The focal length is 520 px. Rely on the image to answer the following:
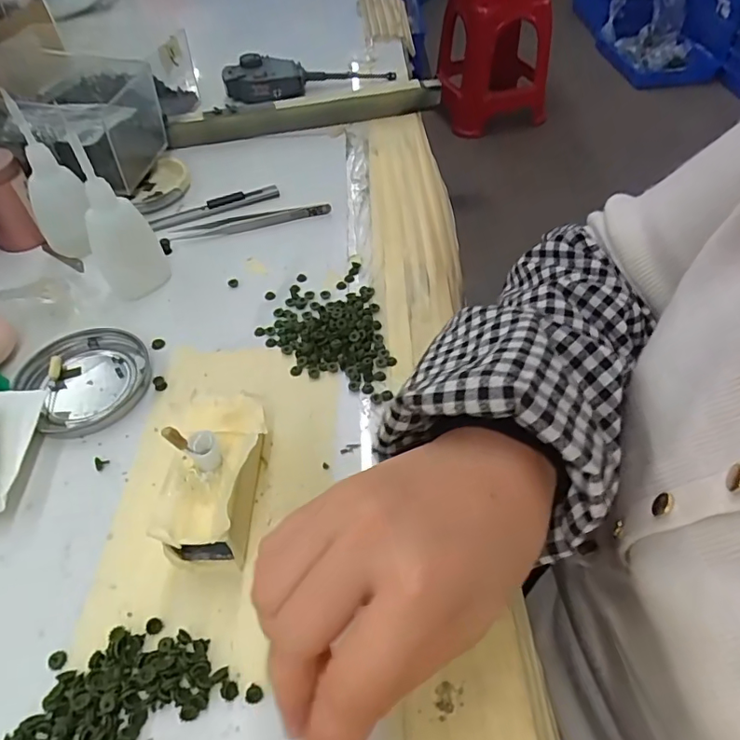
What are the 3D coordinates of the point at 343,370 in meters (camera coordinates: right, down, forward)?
(-0.017, 0.000, 0.326)

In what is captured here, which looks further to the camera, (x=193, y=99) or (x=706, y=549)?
(x=193, y=99)

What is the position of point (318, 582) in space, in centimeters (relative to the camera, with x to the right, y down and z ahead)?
(-1.7, 7.0, 17.2)

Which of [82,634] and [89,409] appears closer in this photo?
[82,634]

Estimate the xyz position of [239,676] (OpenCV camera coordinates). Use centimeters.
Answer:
(-5.5, 12.9, 22.1)

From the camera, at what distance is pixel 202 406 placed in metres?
0.272

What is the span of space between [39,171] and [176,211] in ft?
0.330

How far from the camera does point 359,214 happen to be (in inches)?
17.12

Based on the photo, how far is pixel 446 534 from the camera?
6.69 inches

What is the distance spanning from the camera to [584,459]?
192mm

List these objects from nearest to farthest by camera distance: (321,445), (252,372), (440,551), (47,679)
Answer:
(440,551)
(47,679)
(321,445)
(252,372)

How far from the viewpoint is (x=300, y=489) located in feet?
0.907

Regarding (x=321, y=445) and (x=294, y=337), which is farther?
(x=294, y=337)

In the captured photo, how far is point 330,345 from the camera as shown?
0.335 metres

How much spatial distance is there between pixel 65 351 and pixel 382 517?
0.888 ft

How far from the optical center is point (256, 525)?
0.866 feet

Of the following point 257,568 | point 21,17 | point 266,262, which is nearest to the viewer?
point 257,568

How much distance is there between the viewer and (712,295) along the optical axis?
0.239 metres

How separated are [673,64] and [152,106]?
2623 mm

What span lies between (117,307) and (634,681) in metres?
0.379

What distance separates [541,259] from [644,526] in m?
0.175

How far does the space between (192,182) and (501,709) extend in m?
0.459

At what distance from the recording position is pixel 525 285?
33.5 centimetres
